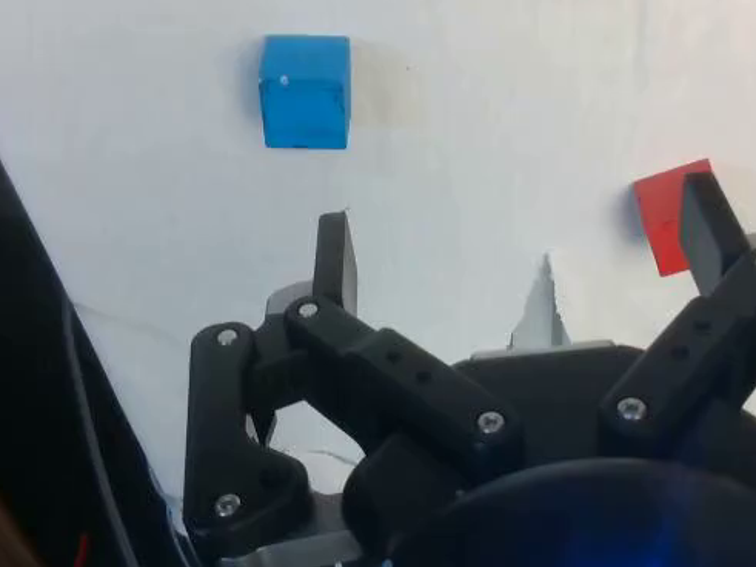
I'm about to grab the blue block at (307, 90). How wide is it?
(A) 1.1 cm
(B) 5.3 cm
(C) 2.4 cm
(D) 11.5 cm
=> B
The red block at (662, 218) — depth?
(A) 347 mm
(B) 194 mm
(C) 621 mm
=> C
